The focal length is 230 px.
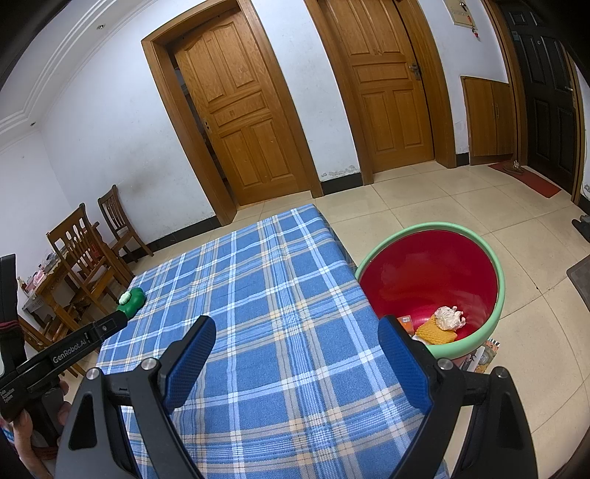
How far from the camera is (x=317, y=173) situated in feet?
5.757

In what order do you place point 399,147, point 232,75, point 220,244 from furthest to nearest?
1. point 399,147
2. point 232,75
3. point 220,244

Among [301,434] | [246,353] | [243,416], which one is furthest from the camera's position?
[246,353]

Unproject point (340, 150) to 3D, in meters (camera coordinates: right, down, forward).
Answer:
(0.350, -0.839, 1.629)

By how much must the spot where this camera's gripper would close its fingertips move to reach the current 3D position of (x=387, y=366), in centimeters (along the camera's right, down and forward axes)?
(8.8, 7.0, 5.9)

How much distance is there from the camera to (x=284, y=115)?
1.590 metres

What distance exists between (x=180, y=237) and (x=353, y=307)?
229.3 centimetres

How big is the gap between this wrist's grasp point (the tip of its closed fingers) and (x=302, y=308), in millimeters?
162

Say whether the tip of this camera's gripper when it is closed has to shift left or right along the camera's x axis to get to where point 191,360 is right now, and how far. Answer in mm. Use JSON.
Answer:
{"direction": "left", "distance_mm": 44}

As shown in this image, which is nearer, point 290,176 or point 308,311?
point 308,311

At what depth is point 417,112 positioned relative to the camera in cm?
155.9

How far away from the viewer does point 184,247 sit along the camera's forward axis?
204.3cm

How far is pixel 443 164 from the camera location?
67.10 inches

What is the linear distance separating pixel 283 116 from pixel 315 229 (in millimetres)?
1612

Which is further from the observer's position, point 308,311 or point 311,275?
point 311,275

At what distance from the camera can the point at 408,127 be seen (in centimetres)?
166.1

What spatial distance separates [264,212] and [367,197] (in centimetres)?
90.6

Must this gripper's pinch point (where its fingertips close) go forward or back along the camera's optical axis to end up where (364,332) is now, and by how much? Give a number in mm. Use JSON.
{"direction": "forward", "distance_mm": 100}

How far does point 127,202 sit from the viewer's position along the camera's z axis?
1.845m

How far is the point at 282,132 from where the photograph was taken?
1714 millimetres

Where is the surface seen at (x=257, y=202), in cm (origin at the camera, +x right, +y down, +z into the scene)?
(-39.1, -54.8, 223.1)

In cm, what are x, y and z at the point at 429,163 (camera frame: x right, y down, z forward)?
(131.0, -91.0, 180.5)

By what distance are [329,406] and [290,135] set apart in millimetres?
1910

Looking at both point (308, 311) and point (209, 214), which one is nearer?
point (308, 311)

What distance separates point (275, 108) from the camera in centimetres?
157.0

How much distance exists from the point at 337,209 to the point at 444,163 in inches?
48.44

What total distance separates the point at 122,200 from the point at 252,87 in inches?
67.64
